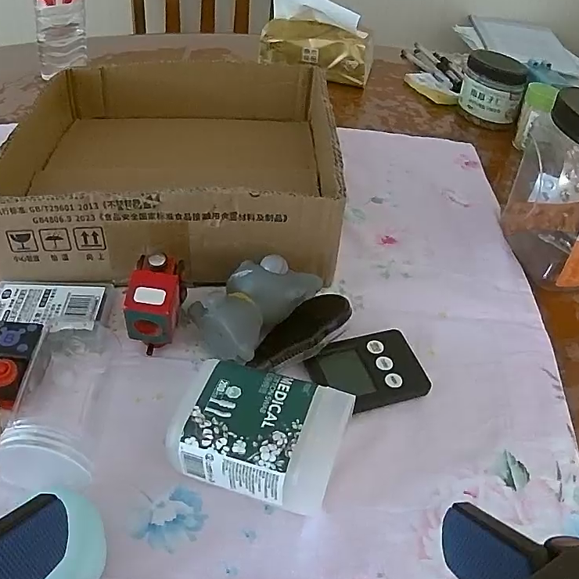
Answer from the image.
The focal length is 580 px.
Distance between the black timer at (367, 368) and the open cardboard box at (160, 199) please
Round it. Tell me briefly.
Roughly 0.16 meters.
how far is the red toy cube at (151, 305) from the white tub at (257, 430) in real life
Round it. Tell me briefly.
~0.10 meters
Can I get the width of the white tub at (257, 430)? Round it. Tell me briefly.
Somewhere near 0.08 meters.
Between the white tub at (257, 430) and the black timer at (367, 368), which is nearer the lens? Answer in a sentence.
It looks like the white tub is nearer.
